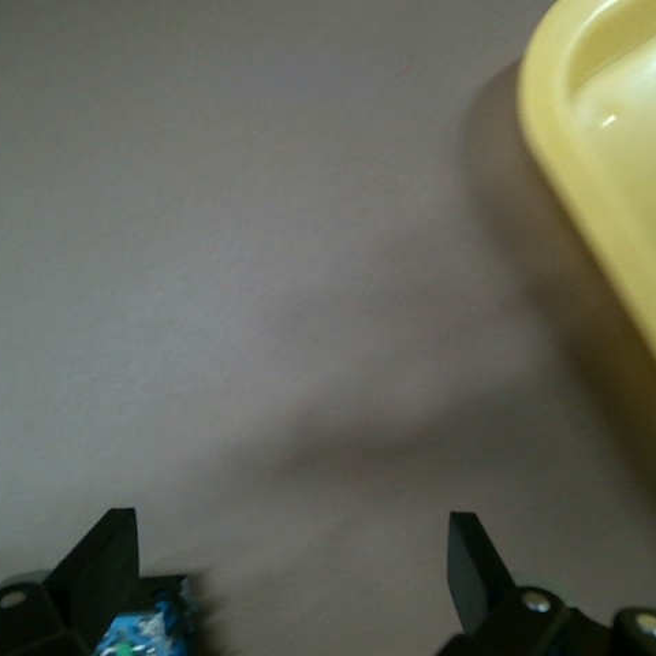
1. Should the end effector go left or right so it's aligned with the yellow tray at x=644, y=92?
Right
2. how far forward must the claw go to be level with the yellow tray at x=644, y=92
5 cm
